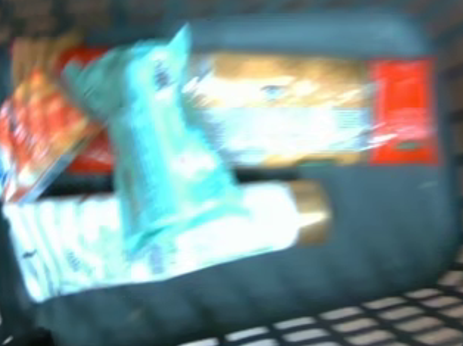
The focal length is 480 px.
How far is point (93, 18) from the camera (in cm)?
31.9
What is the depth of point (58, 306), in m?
0.337
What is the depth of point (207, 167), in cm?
31.5
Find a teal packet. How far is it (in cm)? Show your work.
Location: (176, 183)
Endpoints: (124, 48), (183, 231)
Size in the image = √((183 - 124)² + (231 - 48)²) = 192 px
Actual size ≈ 12.6 cm
Depth = focal length · actual size / size in the image = 480 · 12.6 / 192 = 31.5 cm
